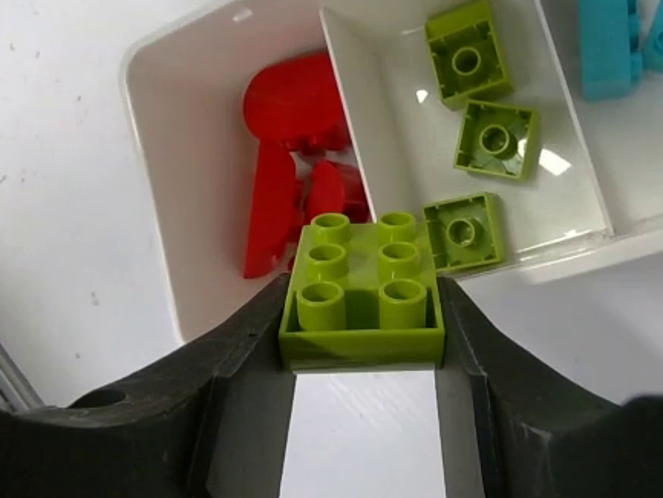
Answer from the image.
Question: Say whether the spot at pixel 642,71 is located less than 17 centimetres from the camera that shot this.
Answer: no

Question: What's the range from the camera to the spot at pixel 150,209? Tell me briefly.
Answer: 26.4 centimetres from the camera.

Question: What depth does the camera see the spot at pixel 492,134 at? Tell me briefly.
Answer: Close to 26.6 centimetres.

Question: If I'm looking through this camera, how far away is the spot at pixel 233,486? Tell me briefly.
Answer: 8.9 centimetres, roughly.

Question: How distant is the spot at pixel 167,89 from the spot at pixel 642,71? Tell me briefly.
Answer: 21.7 centimetres

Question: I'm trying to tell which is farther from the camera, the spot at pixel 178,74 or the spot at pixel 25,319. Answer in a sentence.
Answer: The farther one is the spot at pixel 25,319.

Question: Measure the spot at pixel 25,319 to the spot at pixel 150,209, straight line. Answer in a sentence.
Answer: It comes to 22.4 centimetres.

